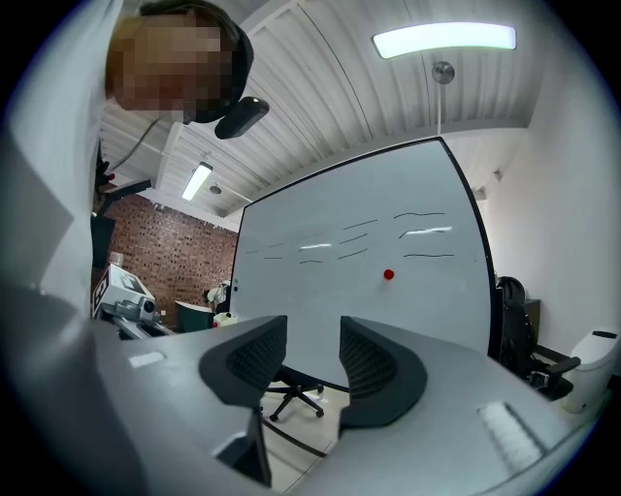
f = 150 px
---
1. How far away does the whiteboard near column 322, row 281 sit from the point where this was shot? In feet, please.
1.7
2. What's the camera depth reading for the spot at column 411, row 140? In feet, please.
4.2
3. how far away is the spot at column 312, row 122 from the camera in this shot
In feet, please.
4.6
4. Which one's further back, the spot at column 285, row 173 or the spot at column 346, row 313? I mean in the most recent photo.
spot at column 285, row 173
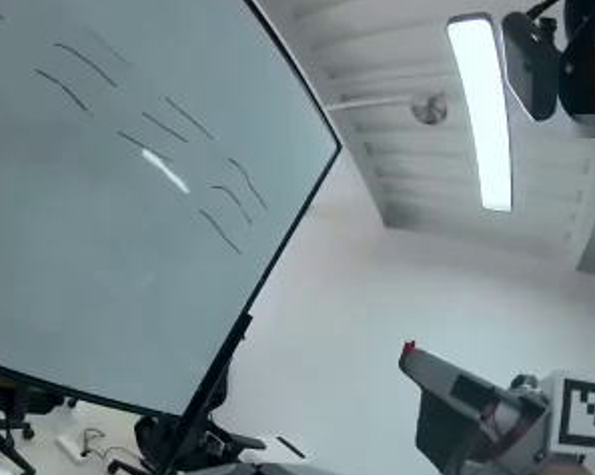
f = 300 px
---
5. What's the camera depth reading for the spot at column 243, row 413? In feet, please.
7.1
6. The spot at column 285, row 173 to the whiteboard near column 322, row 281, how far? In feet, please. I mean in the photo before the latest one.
7.5
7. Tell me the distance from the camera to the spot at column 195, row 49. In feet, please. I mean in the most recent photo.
1.8
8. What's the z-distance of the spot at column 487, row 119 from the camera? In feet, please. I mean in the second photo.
4.6
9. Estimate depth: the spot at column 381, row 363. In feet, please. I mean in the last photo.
6.9
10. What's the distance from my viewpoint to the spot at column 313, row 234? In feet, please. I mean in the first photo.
2.0
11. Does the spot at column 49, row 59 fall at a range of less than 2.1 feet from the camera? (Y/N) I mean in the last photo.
Y
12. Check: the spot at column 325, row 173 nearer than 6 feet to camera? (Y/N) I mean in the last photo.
Y
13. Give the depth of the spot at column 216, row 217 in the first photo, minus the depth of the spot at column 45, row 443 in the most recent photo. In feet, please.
7.7
